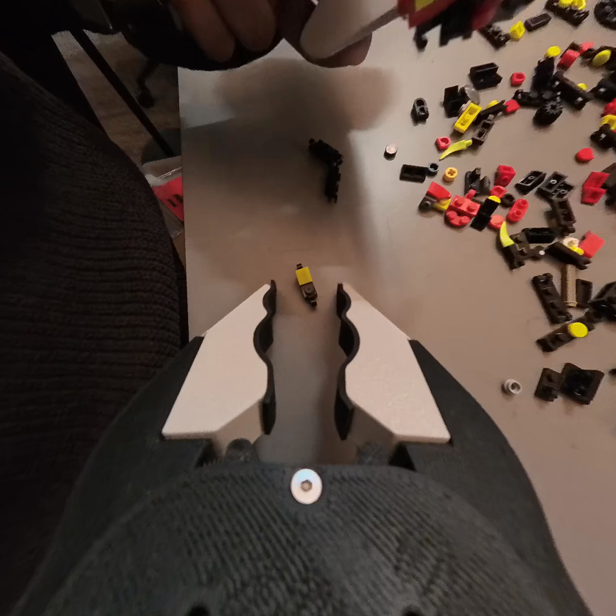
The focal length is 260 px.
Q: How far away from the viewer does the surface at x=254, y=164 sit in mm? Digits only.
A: 180
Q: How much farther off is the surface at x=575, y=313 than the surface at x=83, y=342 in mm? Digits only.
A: 28
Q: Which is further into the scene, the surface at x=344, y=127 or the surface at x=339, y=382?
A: surface at x=344, y=127
